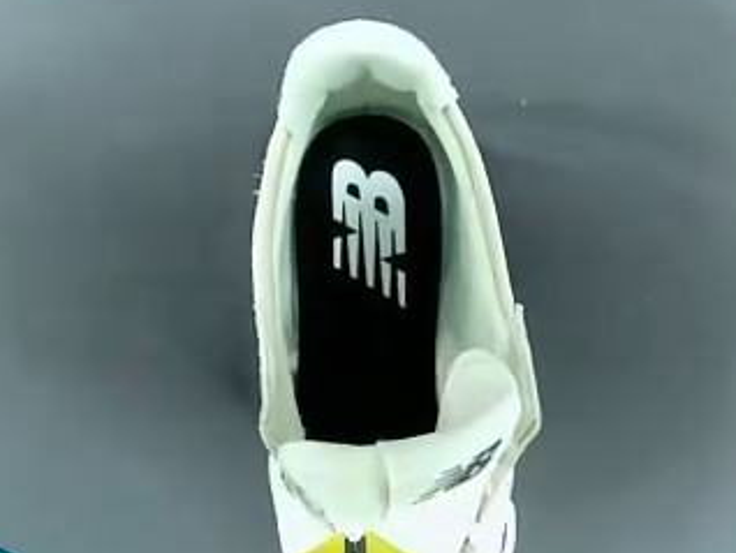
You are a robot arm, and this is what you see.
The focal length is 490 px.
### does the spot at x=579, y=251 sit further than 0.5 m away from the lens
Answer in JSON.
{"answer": false}

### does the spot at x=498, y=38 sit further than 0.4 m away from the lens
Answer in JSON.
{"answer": false}

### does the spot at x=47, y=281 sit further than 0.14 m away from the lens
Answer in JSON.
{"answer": true}

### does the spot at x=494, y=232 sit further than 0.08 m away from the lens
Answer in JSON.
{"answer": true}

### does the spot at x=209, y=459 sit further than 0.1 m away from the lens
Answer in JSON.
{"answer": true}

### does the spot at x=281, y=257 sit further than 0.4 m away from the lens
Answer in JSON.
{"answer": false}

